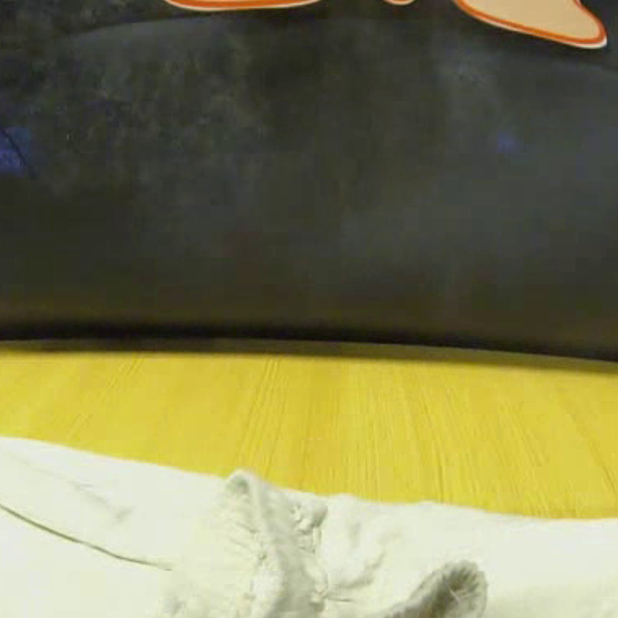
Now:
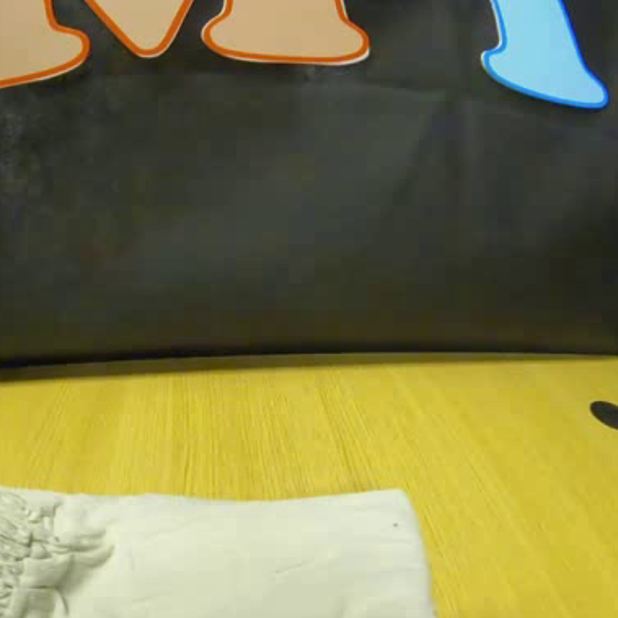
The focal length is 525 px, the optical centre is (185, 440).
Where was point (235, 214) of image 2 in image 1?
[494, 183]
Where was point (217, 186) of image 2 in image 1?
[477, 149]
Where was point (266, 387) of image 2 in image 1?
[503, 386]
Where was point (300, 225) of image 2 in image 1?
[558, 206]
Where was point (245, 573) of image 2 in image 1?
[551, 609]
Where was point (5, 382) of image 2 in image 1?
[201, 355]
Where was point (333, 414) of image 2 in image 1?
[576, 423]
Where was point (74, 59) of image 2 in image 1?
out of view
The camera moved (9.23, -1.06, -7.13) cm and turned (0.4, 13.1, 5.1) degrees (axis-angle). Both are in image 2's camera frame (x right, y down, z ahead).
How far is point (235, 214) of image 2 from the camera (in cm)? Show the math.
Same point in image 1: (494, 183)
Lens distortion: too large to triangulate
Estimated depth ≈ 40.6 cm
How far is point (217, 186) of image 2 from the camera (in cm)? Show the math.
Same point in image 1: (477, 149)
Lens distortion: too large to triangulate
Estimated depth ≈ 38.9 cm
